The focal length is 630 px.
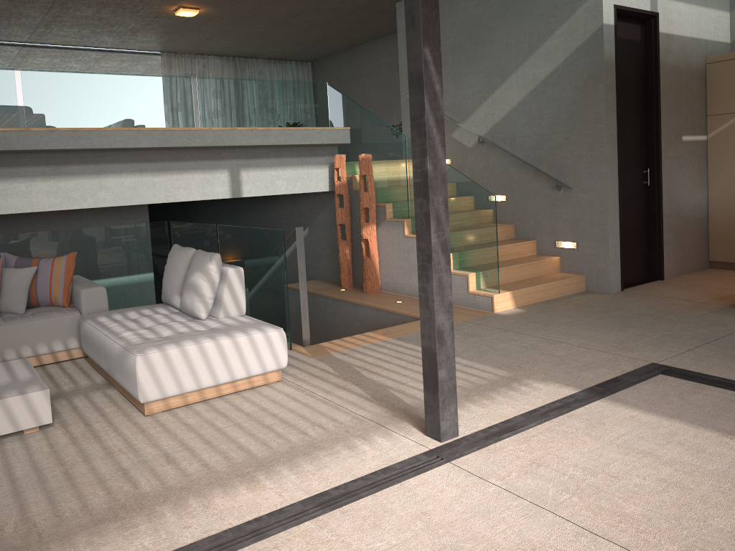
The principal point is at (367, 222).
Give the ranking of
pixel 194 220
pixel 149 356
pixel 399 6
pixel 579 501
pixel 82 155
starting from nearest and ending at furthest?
pixel 579 501 < pixel 149 356 < pixel 82 155 < pixel 399 6 < pixel 194 220

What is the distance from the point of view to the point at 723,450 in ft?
9.90

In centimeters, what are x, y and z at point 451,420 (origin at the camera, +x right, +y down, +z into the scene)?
(43, 102, 326)

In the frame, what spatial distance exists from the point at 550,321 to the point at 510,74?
10.5 feet

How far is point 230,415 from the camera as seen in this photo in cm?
376

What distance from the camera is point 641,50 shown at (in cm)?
705

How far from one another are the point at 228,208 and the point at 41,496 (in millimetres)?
8247

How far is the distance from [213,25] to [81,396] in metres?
8.99

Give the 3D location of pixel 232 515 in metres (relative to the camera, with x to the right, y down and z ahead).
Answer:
(-0.56, 1.22, 2.64)

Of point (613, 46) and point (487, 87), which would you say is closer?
point (613, 46)

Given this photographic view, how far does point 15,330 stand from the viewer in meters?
4.89

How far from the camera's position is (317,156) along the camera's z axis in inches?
308

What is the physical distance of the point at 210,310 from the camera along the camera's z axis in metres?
4.67

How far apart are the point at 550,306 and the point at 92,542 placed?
4.69 m

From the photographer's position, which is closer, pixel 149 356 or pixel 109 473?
pixel 109 473

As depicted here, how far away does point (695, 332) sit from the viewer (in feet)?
16.4

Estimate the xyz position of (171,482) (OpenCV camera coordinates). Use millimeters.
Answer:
(-912, 1214, 2959)

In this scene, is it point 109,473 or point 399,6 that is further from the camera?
point 399,6

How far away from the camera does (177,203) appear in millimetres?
13048

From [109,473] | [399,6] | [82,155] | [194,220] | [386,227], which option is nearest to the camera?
[109,473]

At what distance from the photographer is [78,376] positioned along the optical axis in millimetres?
4734

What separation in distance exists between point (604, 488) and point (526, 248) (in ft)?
15.3

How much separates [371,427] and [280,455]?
54cm
